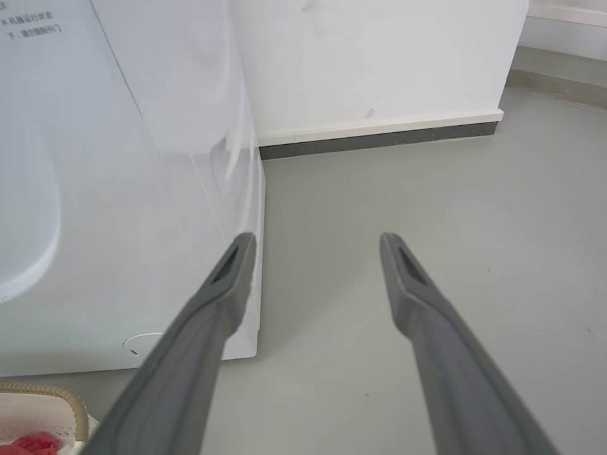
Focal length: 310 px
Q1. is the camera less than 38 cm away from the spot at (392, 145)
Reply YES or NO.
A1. NO

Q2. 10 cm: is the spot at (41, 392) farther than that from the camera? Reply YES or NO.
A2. YES

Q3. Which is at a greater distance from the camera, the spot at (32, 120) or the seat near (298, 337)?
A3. The camera can't see the seat from here.

